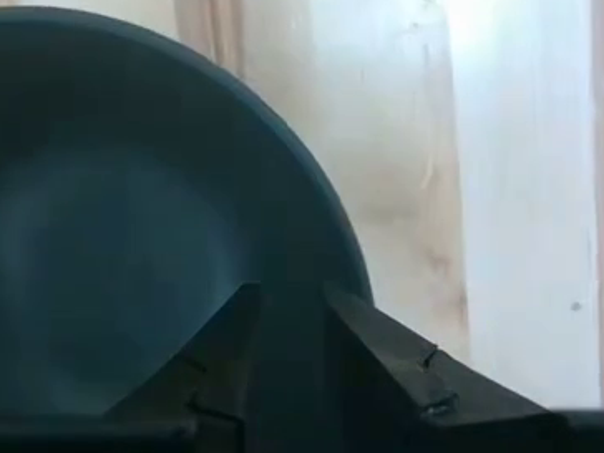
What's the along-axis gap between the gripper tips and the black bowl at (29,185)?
6.9 centimetres
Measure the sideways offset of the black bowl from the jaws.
7.7 centimetres left
